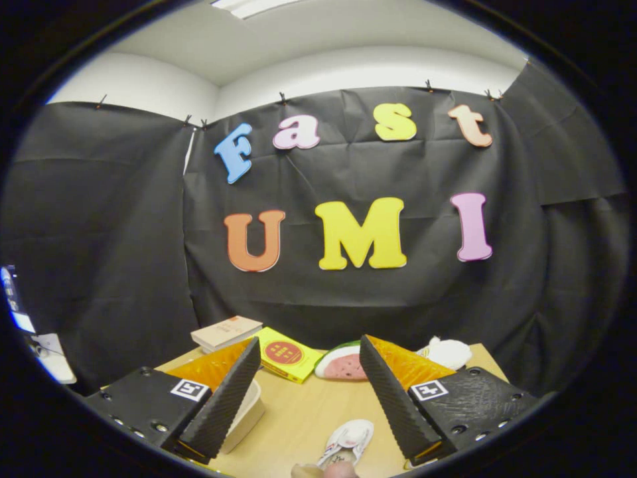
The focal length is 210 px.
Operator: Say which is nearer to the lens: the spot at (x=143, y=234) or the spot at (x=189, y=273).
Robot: spot at (x=143, y=234)
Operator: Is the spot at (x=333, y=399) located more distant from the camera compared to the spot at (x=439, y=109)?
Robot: no
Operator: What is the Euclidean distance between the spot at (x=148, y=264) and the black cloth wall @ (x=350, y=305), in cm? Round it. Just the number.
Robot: 100
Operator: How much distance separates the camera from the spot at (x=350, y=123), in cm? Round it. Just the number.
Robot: 87
